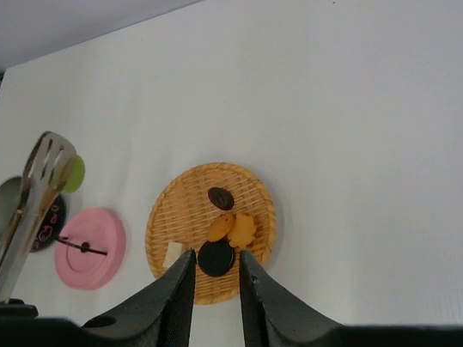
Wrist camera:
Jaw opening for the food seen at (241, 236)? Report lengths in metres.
0.029 m
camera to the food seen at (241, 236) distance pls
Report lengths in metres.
0.388 m
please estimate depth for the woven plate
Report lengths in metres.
0.449 m
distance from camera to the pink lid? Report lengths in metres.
0.488 m
